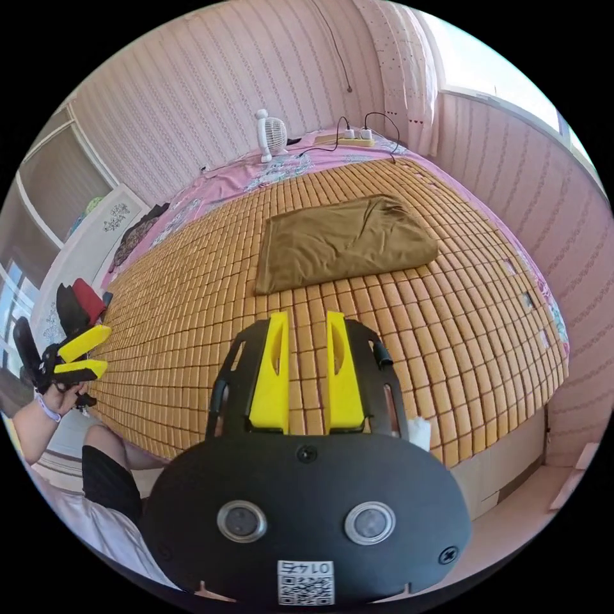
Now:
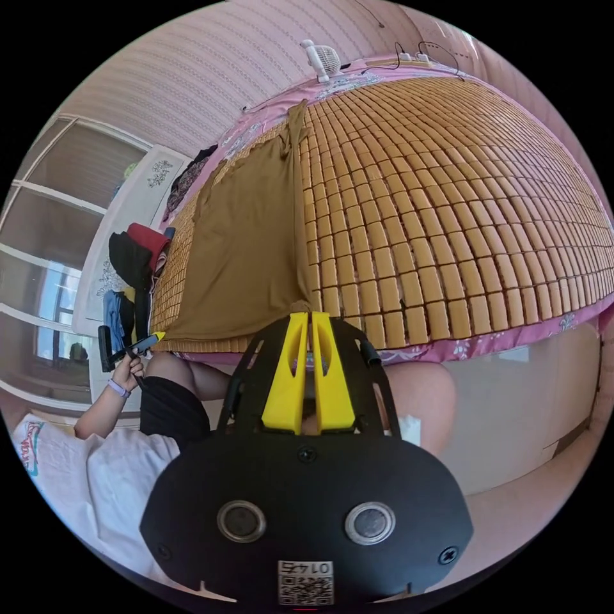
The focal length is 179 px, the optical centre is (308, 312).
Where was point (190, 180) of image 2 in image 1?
[137, 240]
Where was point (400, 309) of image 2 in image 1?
hidden
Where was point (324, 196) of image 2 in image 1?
[197, 348]
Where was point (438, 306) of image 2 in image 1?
hidden
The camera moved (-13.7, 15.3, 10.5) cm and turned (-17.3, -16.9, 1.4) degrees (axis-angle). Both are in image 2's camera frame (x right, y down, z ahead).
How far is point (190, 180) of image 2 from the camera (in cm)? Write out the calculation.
Same point in image 1: (137, 240)
Lens distortion: too large to triangulate
Depth ≈ 84.8 cm
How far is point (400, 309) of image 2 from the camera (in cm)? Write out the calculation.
Same point in image 1: hidden, so can't triangulate
Depth ≈ 16.9 cm
